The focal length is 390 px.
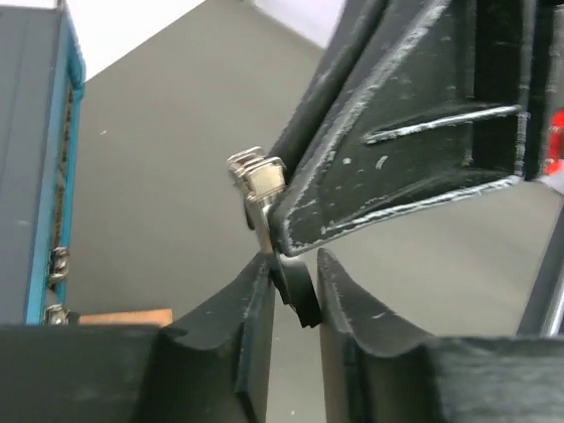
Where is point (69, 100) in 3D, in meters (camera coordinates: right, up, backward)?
(-0.126, 0.066, -0.235)

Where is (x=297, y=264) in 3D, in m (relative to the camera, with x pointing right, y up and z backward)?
(0.005, -0.015, -0.114)

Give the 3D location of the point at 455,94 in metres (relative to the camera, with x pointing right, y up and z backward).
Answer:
(0.053, 0.036, -0.118)

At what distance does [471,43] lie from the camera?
11.4cm

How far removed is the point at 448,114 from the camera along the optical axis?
0.379 ft

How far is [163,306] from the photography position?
46.2 centimetres

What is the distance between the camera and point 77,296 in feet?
1.483

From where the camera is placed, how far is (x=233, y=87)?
0.628m

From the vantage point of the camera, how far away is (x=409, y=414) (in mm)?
33

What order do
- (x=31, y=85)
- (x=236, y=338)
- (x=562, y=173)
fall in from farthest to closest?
(x=562, y=173), (x=31, y=85), (x=236, y=338)

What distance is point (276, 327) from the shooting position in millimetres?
470

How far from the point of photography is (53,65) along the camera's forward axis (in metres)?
0.211

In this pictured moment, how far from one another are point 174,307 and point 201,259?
0.066 metres

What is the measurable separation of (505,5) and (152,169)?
496mm

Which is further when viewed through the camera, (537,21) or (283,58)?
(283,58)

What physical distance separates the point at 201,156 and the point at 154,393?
54.6 cm

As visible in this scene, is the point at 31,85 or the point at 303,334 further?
the point at 303,334

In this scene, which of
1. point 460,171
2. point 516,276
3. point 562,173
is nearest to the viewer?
point 460,171

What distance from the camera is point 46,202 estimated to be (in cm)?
18.0

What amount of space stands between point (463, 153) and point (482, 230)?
0.513m

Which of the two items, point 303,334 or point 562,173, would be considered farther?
point 562,173

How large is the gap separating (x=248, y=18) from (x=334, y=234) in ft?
2.291

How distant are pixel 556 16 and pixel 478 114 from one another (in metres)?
0.030
